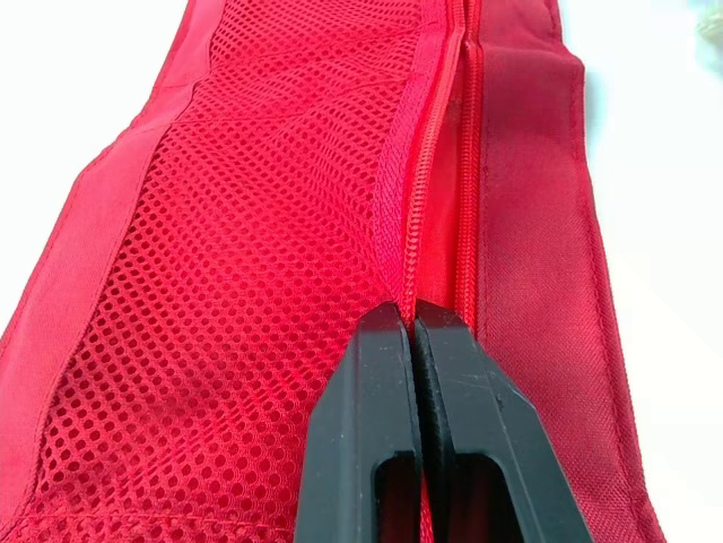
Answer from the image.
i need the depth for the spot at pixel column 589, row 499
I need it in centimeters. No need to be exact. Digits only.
9

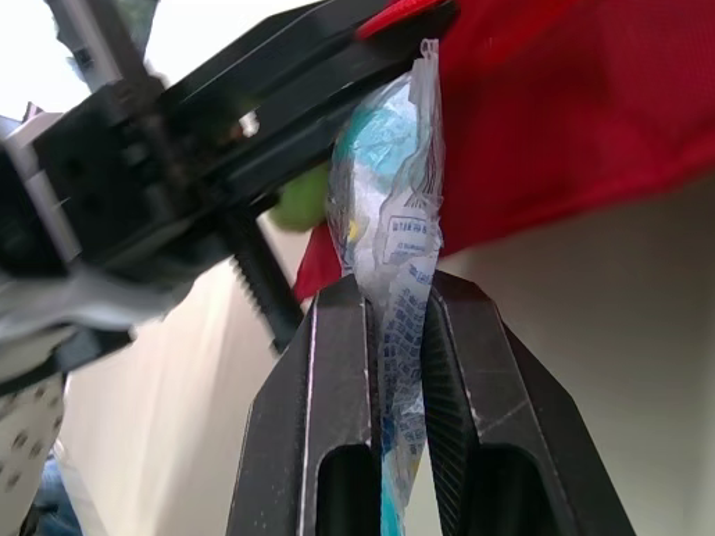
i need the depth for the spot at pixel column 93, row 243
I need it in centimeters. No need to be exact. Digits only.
12

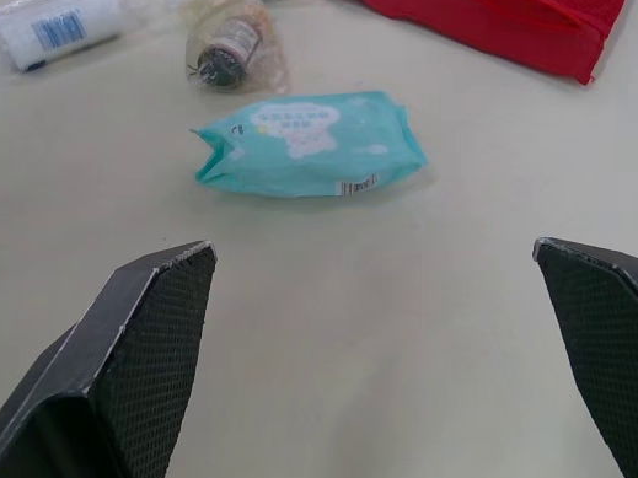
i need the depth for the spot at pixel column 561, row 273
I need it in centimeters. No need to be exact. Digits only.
9

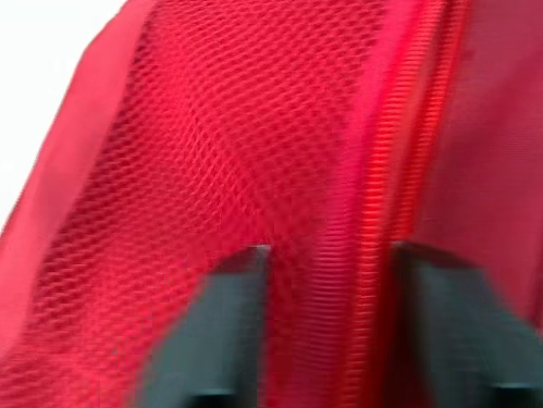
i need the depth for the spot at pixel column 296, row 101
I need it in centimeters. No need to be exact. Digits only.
11

